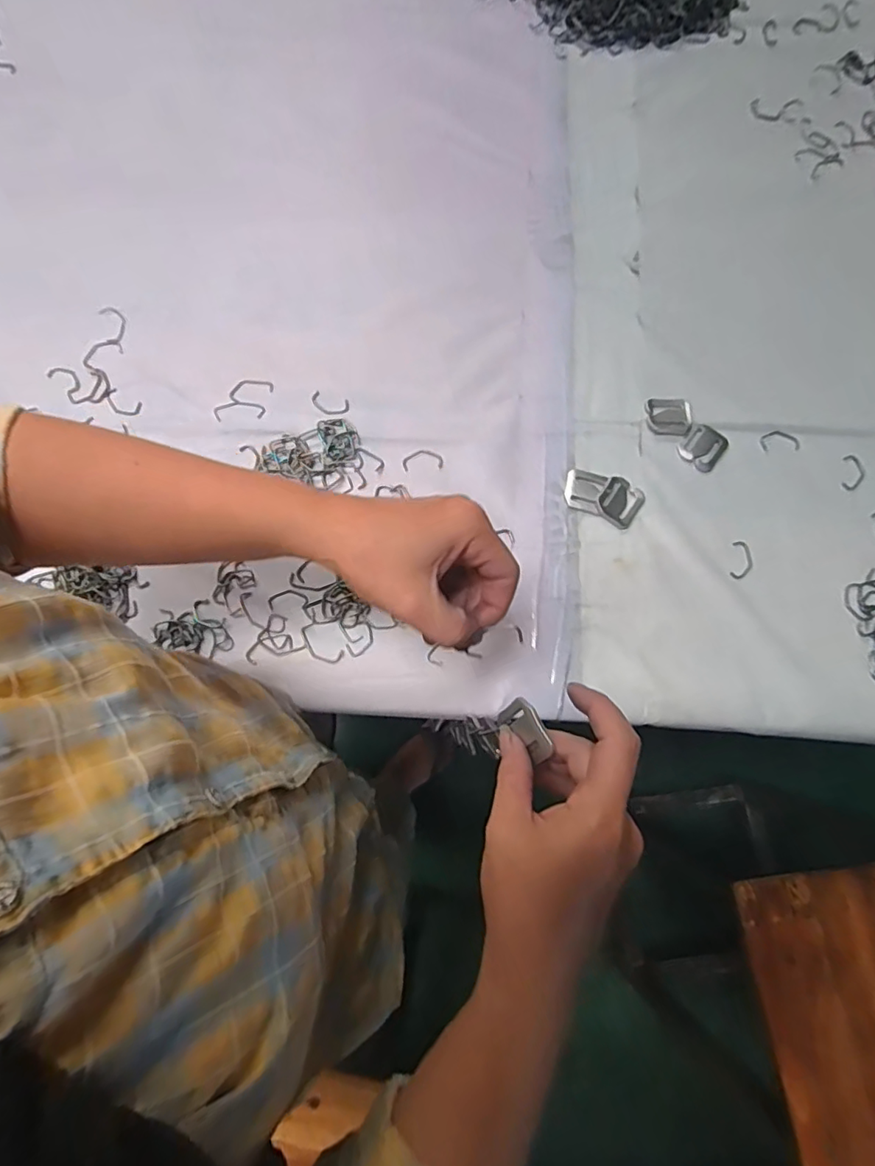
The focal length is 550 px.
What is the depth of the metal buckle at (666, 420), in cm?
48.8
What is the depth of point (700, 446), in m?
0.482
